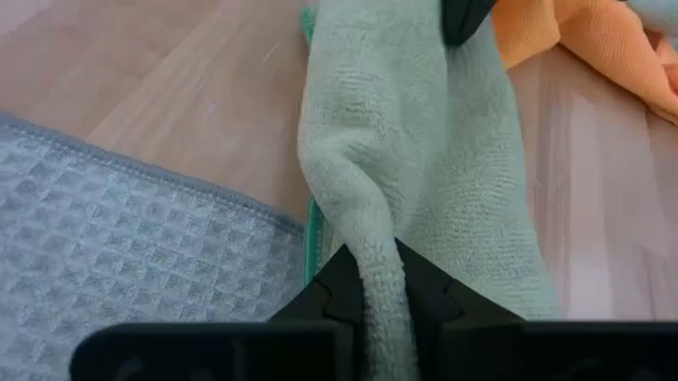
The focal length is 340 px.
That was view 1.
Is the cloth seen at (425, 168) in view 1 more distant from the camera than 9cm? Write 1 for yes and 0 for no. 1
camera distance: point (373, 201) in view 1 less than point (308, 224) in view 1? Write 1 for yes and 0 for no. 1
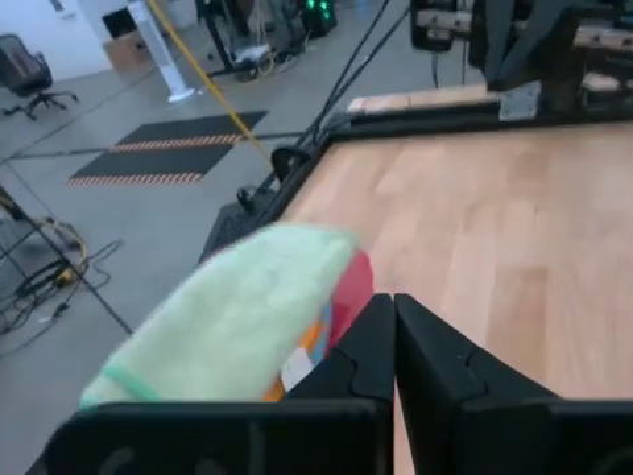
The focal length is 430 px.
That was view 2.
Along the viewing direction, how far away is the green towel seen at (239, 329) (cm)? Approximately 28.9cm
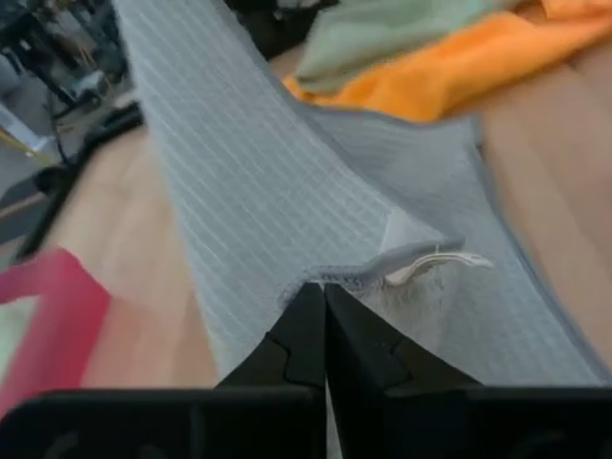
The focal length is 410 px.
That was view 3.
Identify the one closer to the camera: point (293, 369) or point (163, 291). Point (293, 369)
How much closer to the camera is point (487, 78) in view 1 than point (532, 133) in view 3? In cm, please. 13.7cm
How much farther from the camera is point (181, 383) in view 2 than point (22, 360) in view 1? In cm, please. 17.6cm
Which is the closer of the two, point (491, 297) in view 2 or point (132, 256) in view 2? Point (491, 297) in view 2
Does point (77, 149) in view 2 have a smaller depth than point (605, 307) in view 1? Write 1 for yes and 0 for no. 0
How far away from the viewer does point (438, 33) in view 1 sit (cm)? Approximately 13.6cm
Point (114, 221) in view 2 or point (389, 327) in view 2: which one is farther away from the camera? Point (114, 221) in view 2
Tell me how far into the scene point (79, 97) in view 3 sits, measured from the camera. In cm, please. Approximately 402.5cm
